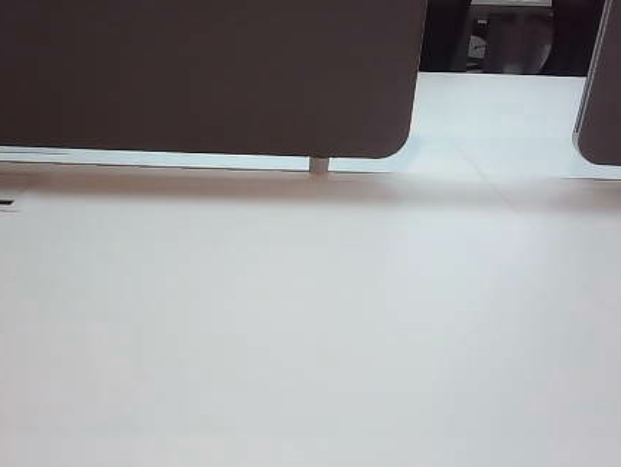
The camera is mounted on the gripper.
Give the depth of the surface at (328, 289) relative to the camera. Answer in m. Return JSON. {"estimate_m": 0.528}
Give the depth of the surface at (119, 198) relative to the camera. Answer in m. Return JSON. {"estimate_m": 0.689}
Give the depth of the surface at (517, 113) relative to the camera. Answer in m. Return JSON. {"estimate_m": 1.191}
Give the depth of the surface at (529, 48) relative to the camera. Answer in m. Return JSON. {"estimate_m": 4.394}
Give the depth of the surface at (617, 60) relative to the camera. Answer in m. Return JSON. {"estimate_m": 0.773}
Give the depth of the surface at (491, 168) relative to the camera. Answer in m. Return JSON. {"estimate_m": 0.870}
